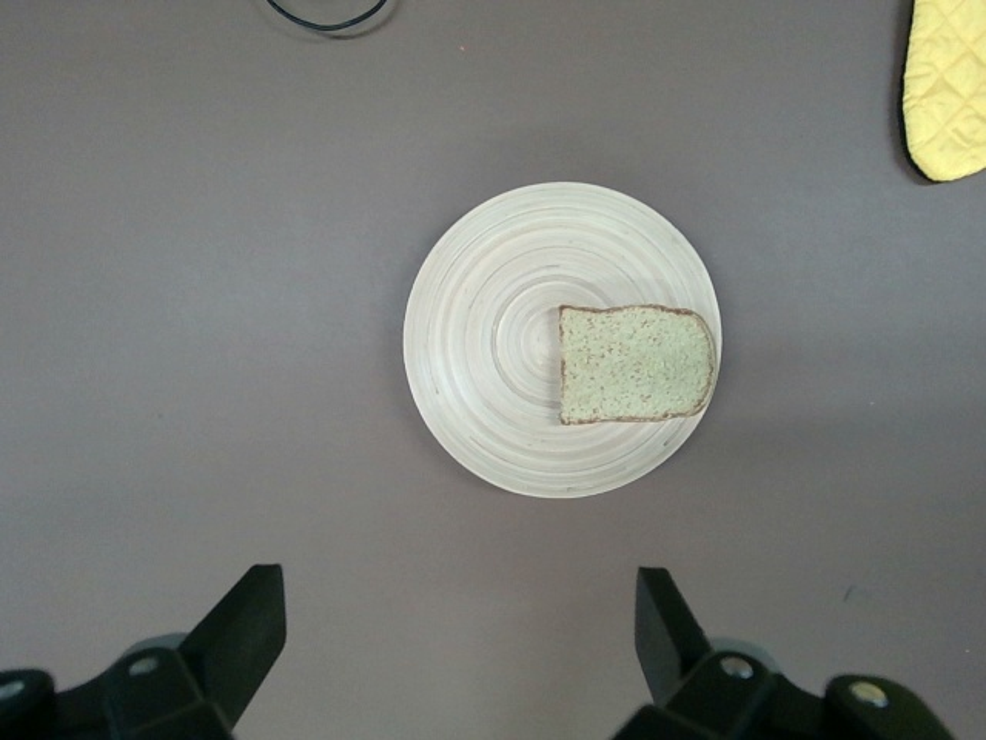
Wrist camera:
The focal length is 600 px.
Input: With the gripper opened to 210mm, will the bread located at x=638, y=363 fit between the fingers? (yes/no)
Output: Yes
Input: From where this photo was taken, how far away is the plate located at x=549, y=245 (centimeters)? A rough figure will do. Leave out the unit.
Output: 58
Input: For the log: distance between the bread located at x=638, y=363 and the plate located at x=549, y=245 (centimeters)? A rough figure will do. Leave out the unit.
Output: 14
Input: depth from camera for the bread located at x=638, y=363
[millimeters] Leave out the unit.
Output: 566
